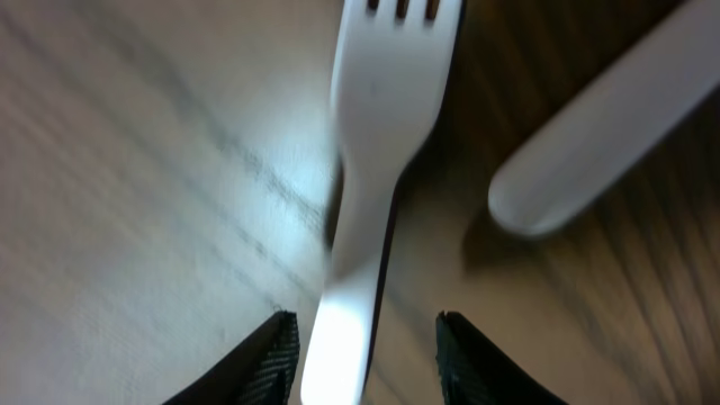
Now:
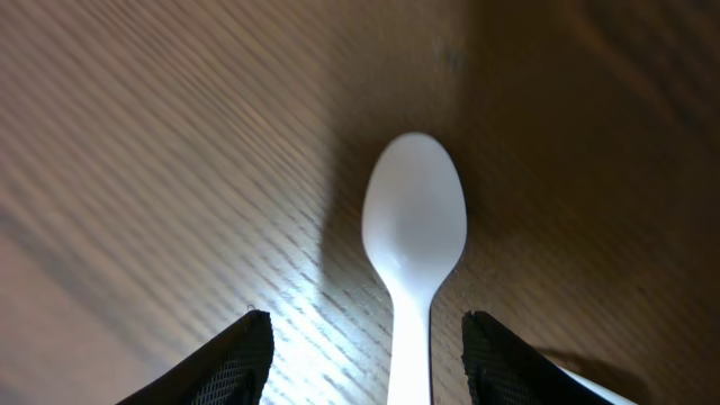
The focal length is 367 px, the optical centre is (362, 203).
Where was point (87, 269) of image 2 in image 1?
out of view
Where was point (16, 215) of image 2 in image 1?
out of view
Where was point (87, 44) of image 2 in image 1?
out of view
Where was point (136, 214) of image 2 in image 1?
out of view
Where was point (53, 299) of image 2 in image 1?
out of view
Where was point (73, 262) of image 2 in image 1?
out of view
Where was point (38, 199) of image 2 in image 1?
out of view
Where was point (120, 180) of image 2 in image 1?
out of view
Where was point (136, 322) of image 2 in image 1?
out of view
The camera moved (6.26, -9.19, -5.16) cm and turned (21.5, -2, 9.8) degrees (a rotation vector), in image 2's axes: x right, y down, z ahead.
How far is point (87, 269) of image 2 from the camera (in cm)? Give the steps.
In image 1: out of view, so can't triangulate
Depth ~ 13.8 cm
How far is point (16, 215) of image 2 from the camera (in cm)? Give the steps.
In image 1: out of view, so can't triangulate
Depth ~ 13.9 cm
